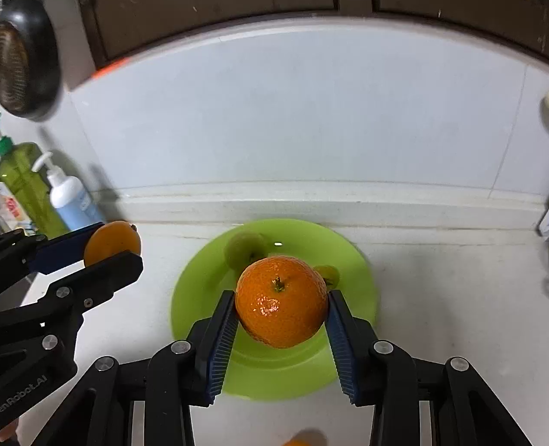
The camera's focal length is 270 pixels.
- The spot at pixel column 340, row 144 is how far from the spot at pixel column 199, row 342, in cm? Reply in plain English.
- In the real scene, the spot at pixel column 199, row 342 and the spot at pixel column 340, row 144 are separated by 26.4 cm, point to point.
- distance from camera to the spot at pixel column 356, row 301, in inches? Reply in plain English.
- Seen from the camera, the spot at pixel column 356, row 301 lies at a depth of 10.1 in.
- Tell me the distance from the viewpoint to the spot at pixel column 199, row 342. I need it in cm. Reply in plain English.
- The z-distance from the camera to the spot at pixel column 199, row 342 is 8.1 cm.
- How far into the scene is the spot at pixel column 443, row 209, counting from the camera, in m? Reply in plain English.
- The range from the camera to the spot at pixel column 443, row 209 is 0.302 m.
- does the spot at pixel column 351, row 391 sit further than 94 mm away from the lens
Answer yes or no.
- No.
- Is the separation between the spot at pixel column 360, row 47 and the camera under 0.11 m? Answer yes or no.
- No.
